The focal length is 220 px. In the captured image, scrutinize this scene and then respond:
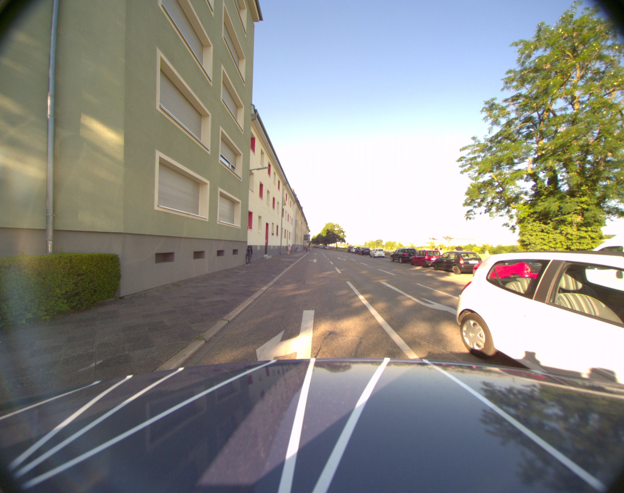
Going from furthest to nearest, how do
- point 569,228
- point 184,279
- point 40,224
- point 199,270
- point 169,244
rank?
point 569,228, point 199,270, point 184,279, point 169,244, point 40,224

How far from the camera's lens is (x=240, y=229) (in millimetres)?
13491

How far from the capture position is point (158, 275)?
6696 millimetres

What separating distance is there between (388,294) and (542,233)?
1481 centimetres

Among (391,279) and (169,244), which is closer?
(169,244)

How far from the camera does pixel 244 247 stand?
1450cm

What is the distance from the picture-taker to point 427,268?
18822mm

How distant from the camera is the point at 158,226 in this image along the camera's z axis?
6.55 m

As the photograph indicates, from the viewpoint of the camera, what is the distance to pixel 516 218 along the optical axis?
16.2m

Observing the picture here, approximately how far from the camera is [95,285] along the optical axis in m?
4.53

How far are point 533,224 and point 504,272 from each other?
1759 centimetres

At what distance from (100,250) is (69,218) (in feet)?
2.83

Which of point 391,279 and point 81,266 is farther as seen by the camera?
point 391,279

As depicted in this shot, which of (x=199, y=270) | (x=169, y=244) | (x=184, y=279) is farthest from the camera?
(x=199, y=270)

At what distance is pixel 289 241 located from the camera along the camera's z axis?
40002mm

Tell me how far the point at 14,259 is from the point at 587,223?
2363 centimetres

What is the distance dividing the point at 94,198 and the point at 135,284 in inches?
90.0

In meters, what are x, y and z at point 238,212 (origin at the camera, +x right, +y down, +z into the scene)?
(-4.54, -2.19, 13.31)

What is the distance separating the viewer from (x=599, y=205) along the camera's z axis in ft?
45.3

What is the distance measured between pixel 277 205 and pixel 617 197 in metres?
26.1

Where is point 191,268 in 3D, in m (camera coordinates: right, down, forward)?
(-4.69, 0.74, 8.44)

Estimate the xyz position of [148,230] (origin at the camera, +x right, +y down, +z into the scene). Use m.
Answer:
(-4.64, -0.52, 6.17)

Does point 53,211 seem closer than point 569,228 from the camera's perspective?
Yes
